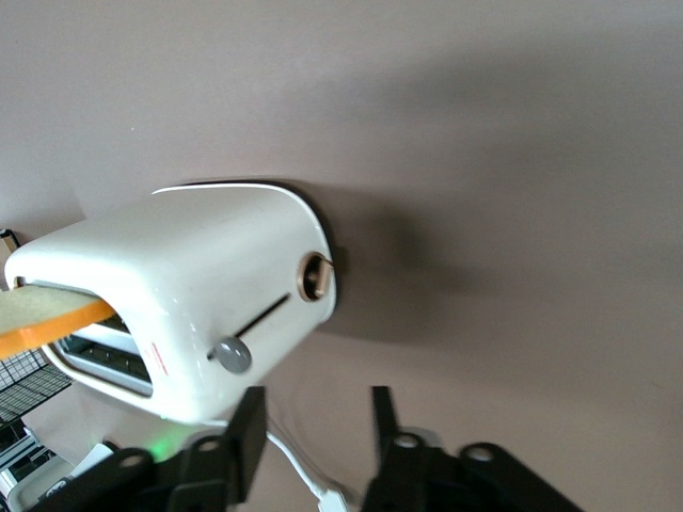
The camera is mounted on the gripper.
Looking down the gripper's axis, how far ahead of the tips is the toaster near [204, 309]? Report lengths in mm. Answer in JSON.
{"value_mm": 88}
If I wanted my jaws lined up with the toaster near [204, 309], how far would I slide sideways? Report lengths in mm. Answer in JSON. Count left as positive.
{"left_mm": 74}
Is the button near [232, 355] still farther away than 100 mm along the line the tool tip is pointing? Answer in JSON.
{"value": false}
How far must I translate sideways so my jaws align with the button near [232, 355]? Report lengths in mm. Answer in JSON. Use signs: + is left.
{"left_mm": 56}
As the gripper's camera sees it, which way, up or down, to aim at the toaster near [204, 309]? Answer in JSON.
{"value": "up"}
